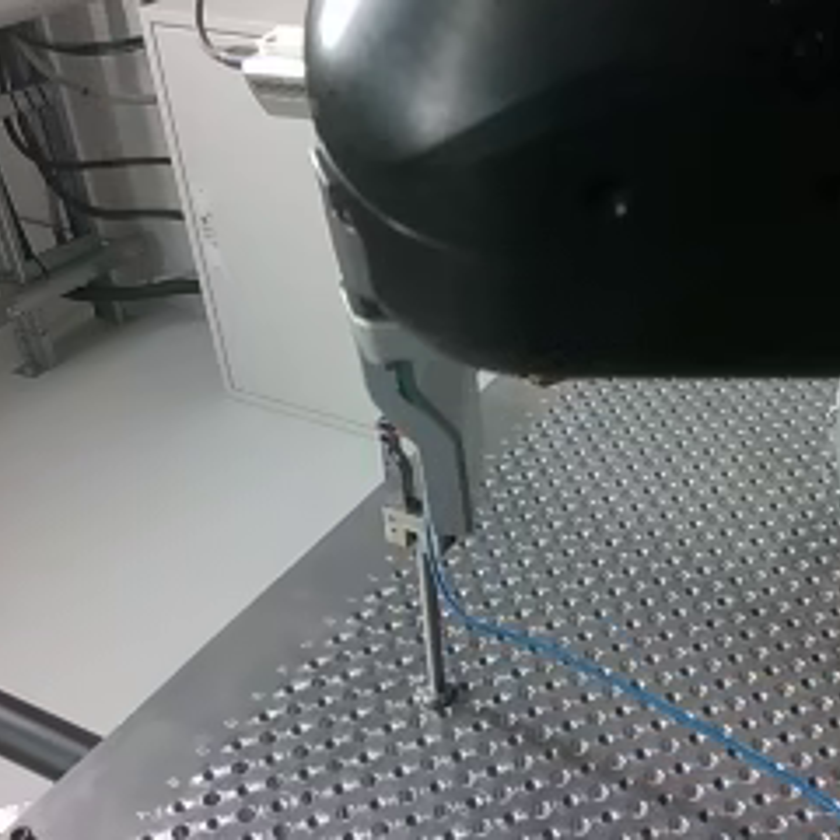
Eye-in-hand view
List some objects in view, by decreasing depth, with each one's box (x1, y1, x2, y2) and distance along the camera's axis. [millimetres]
- black cable: [63, 280, 200, 301]; 2236 mm
- black cable: [14, 32, 147, 56]; 1940 mm
- white cabinet: [144, 4, 378, 430]; 1836 mm
- metal rod: [416, 532, 455, 710]; 543 mm

